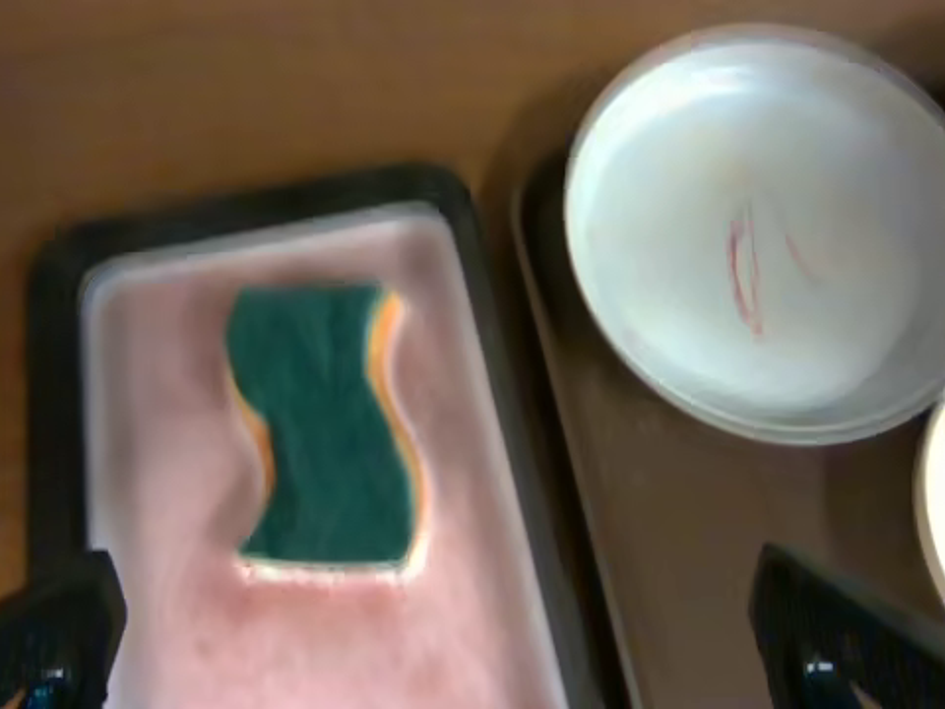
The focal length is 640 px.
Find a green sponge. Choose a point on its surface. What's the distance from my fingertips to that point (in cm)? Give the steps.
Where the fingertips would meet: pixel (435, 582), depth ≈ 9.5 cm
Green sponge: pixel (310, 333), depth ≈ 26.0 cm
Forward = object depth − fingertip depth = 26.0 − 9.5 = 16.5 cm
Right of the fingertips ≈ -5.3 cm
Down from the fingertips ≈ -4.3 cm
Distance = √(forward² + right² + down²) = √(16.5² + (-5.3)² + (-4.3)²) = 17.9 cm
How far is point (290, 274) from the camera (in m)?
0.298
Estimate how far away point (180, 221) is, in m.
0.307
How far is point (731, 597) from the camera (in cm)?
25.5
